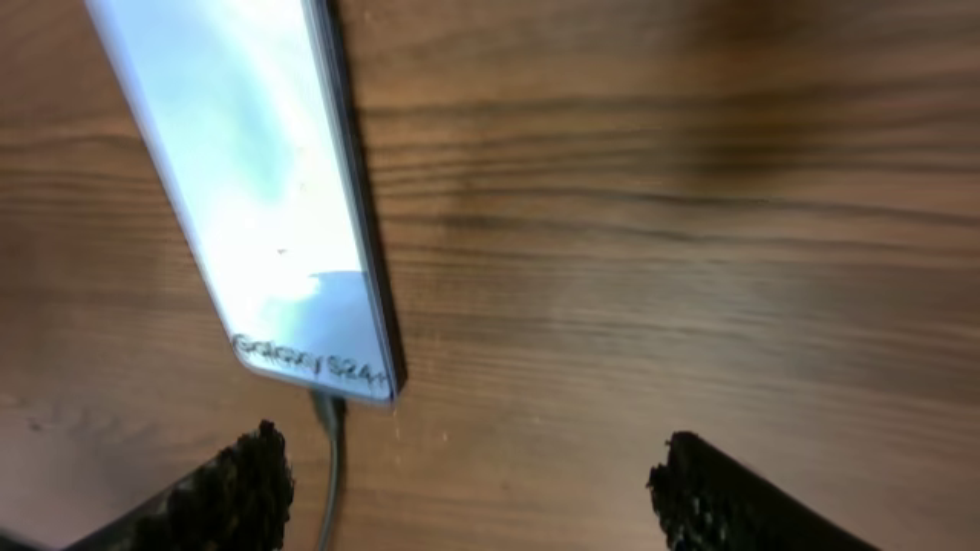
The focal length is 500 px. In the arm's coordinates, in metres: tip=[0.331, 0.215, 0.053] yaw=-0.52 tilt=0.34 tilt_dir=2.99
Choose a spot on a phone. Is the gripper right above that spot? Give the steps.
Phone: at (230, 68)
Spot straight below the gripper: (552, 290)
Offset right in the image ~ -0.089 m
Offset up in the image ~ 0.057 m
Image right, in the arm's axes = (cos(yaw), sin(yaw)) = (cos(-0.52), sin(-0.52)) = (0.868, -0.497)
Image up, in the arm's axes = (-sin(yaw), cos(yaw)) = (0.497, 0.868)
Move = offset right * image right + offset up * image up = -0.089 * (0.868, -0.497) + 0.057 * (0.497, 0.868) = (-0.049, 0.094) m
Target = tip + move = (0.331, 0.215) + (-0.049, 0.094) = (0.282, 0.309) m
Distance to move = sqrt((-0.049)**2 + 0.094**2) = 0.106 m
Lined up (within 0.02 m)? 0.106 >= 0.02, so no
